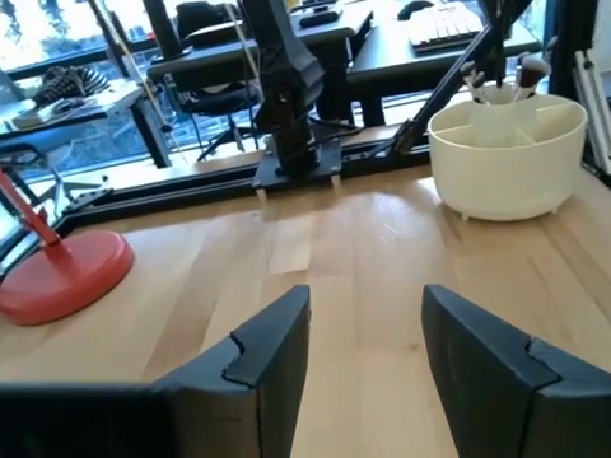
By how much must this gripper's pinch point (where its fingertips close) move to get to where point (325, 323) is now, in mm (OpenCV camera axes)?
(1, 64, 257)

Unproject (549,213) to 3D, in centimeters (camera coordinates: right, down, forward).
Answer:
(25.9, -1.7, 41.8)

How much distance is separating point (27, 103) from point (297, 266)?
2177 millimetres

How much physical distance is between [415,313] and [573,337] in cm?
12.0

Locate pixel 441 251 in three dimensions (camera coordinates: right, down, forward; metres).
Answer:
(0.138, 0.023, 0.409)

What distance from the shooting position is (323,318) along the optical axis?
1.218 feet

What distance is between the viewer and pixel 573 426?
1.87 inches

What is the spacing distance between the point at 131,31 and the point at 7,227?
1.59 m

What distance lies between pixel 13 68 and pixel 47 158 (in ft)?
2.58

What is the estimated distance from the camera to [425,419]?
10.63 inches

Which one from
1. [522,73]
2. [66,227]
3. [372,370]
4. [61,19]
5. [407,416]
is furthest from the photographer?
[61,19]

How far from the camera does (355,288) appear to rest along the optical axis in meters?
0.39

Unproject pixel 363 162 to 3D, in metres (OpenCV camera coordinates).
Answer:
(0.082, -0.093, 0.574)

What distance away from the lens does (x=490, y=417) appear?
0.222 ft

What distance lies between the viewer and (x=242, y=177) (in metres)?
0.64

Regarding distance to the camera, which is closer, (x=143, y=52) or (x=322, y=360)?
(x=322, y=360)

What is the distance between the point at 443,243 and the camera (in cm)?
41.7

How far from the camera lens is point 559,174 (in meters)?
0.37

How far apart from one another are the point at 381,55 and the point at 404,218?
0.51 metres

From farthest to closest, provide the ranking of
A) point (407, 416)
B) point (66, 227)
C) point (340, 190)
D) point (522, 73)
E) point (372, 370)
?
point (66, 227) > point (340, 190) > point (522, 73) > point (372, 370) > point (407, 416)

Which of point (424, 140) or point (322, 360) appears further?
point (424, 140)

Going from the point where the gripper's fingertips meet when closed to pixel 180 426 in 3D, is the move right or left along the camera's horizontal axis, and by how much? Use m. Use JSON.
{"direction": "left", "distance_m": 0.028}

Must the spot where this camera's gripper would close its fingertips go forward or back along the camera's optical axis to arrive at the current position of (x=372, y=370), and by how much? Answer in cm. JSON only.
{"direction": "forward", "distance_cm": 20.4}

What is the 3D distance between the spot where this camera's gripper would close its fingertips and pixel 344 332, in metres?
0.25

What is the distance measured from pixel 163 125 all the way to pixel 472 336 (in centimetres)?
227.0

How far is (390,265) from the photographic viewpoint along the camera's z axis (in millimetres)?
411

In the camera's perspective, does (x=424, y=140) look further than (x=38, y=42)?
No
